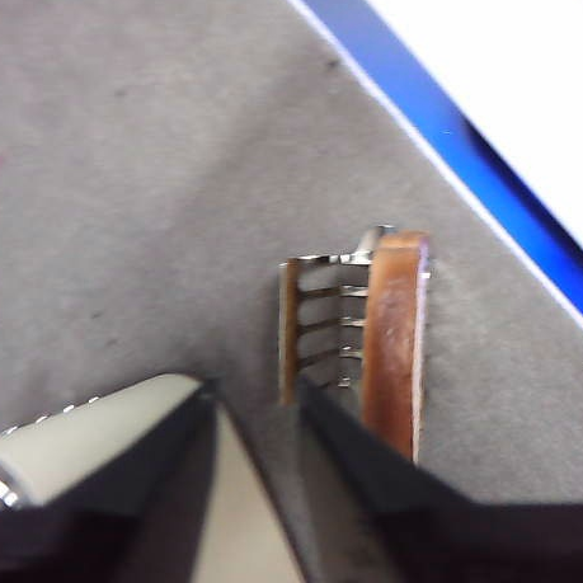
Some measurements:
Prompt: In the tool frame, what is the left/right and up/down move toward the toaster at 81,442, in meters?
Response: Left: 0.084 m / down: 0.099 m.

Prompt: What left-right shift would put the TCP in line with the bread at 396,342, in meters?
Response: Right: 0.047 m.

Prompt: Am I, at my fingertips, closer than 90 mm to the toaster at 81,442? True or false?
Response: False.

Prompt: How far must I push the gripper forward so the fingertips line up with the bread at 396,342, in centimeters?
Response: 7.1 cm.

